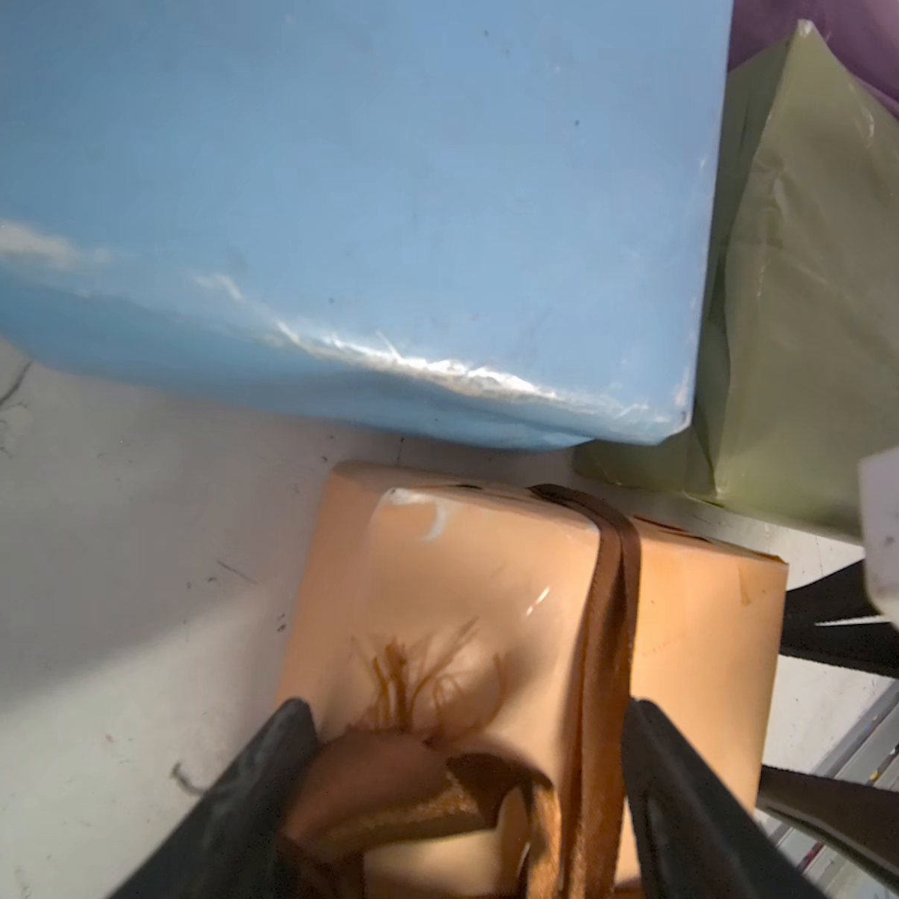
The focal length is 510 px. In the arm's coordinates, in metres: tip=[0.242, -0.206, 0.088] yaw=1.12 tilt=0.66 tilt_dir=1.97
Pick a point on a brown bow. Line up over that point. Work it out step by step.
Brown bow: pixel (386, 777)
Going straight down, the gripper lands at: (479, 728)
Gap right in the image ≈ -0.021 m
Gap up in the image ≈ 0.003 m
Image right, in the arm's axes = (cos(yaw), sin(yaw)) = (cos(1.12), sin(1.12)) = (0.436, 0.900)
Image up, in the arm's axes = (-sin(yaw), cos(yaw)) = (-0.900, 0.436)
Move = gap right × image right + gap up × image up = -0.021 × (0.436, 0.900) + 0.003 × (-0.900, 0.436) = (-0.012, -0.018) m
New position = tip + move = (0.242, -0.206) + (-0.012, -0.018) = (0.230, -0.224) m
Length of the move = √((-0.012)² + (-0.018)²) = 0.022 m
Lined up before moving (within 0.02 m)? 0.022 ≥ 0.02, so no
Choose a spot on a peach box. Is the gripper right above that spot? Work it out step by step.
Peach box: pixel (473, 560)
Going straight down, the gripper lands at: (479, 728)
Gap right in the image ≈ -0.004 m
Gap up in the image ≈ 0.031 m
Image right, in the arm's axes = (cos(yaw), sin(yaw)) = (cos(1.12), sin(1.12)) = (0.436, 0.900)
Image up, in the arm's axes = (-sin(yaw), cos(yaw)) = (-0.900, 0.436)
Move = gap right × image right + gap up × image up = -0.004 × (0.436, 0.900) + 0.031 × (-0.900, 0.436) = (-0.030, 0.010) m
New position = tip + move = (0.242, -0.206) + (-0.030, 0.010) = (0.212, -0.196) m
Length of the move = √((-0.030)² + 0.010²) = 0.032 m
Lined up (within 0.02 m)? 0.032 ≥ 0.02, so no
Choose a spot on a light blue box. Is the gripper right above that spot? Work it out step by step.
Light blue box: pixel (315, 196)
Going straight down, the gripper lands at: (479, 728)
Gap right in the image ≈ -0.032 m
Gap up in the image ≈ 0.084 m
Image right, in the arm's axes = (cos(yaw), sin(yaw)) = (cos(1.12), sin(1.12)) = (0.436, 0.900)
Image up, in the arm's axes = (-sin(yaw), cos(yaw)) = (-0.900, 0.436)
Move = gap right × image right + gap up × image up = -0.032 × (0.436, 0.900) + 0.084 × (-0.900, 0.436) = (-0.090, 0.008) m
New position = tip + move = (0.242, -0.206) + (-0.090, 0.008) = (0.152, -0.198) m
Length of the move = √((-0.090)² + 0.008²) = 0.090 m
Lined up (within 0.02 m)? 0.090 ≥ 0.02, so no
